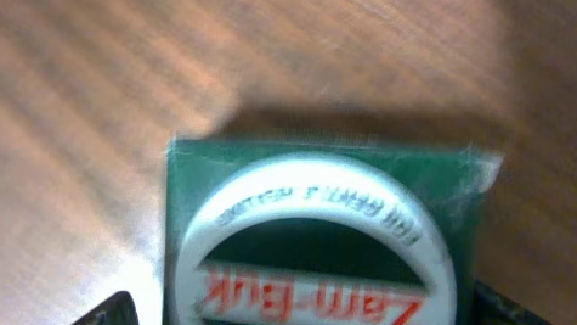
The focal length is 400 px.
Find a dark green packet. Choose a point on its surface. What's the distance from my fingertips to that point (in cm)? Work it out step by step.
Where the fingertips would meet: at (277, 315), depth ≈ 9.5 cm
Dark green packet: at (297, 285), depth ≈ 7.7 cm
Ahead = object depth − fingertip depth = 7.7 − 9.5 = -1.8 cm
Right of the fingertips ≈ 0.4 cm
Down from the fingertips ≈ -1.2 cm
Total distance = √(ahead² + right² + down²) = √((-1.8)² + 0.4² + (-1.2)²) = 2.2 cm
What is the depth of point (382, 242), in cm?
7.5
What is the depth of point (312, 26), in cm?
10.0
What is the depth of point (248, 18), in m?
0.10
